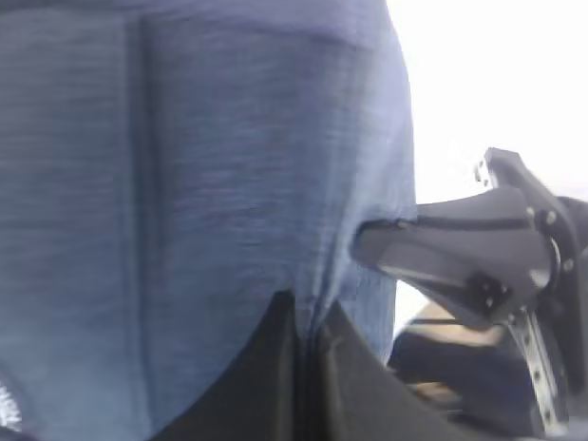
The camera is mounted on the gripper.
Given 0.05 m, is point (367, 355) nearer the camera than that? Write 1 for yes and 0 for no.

0

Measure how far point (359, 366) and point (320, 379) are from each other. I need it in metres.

Close to 0.008 m.

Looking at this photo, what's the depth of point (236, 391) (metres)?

Around 0.076 m.

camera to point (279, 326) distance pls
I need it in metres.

About 0.098 m from the camera.

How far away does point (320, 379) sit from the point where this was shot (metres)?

About 0.086 m from the camera.

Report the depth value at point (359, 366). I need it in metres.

Its depth is about 0.084 m.

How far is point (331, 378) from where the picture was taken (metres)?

I'd estimate 0.080 m.

